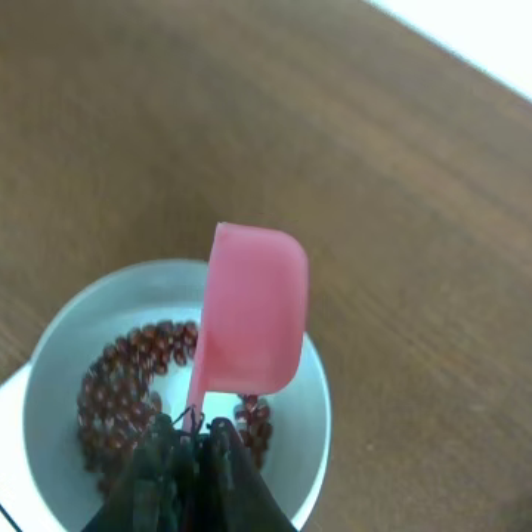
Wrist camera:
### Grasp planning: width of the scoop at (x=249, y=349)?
Around 24 millimeters, I'd say.

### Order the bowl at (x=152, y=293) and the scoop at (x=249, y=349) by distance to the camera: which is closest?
It looks like the scoop is nearer.

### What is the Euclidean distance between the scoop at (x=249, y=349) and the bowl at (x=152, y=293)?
They're about 120 millimeters apart.

